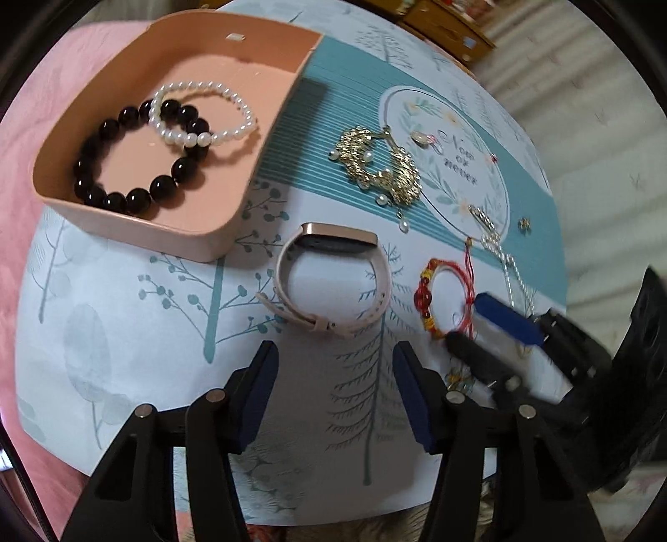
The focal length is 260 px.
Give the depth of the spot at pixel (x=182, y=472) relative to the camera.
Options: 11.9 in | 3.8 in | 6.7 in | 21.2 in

3.8 in

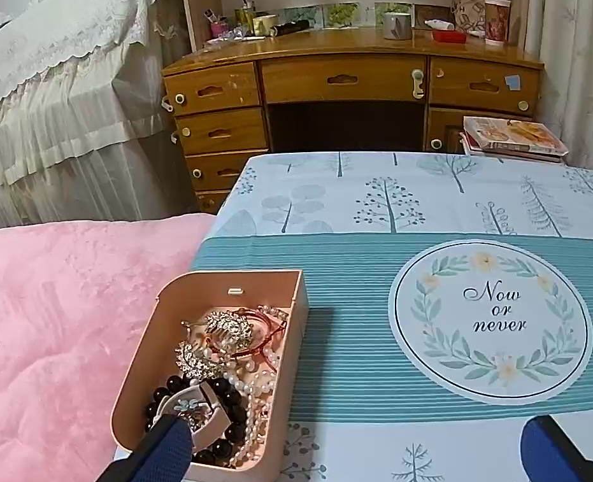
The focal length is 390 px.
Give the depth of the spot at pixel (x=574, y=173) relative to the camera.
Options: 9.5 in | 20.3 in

20.3 in

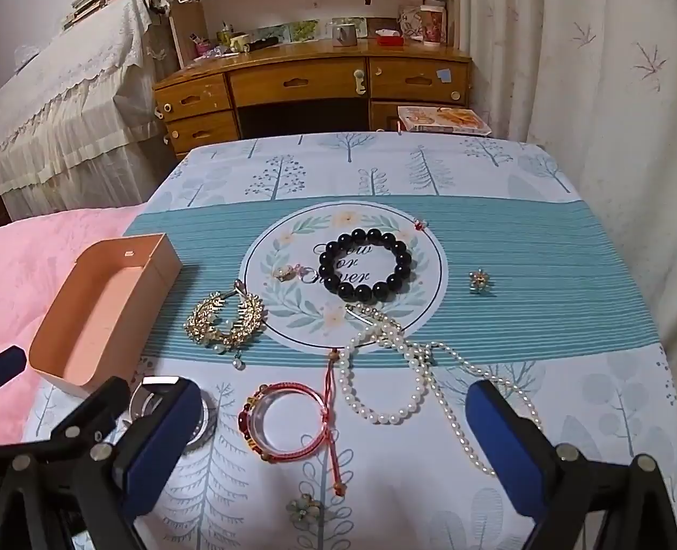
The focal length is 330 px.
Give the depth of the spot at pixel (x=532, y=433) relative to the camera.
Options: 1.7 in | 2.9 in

2.9 in

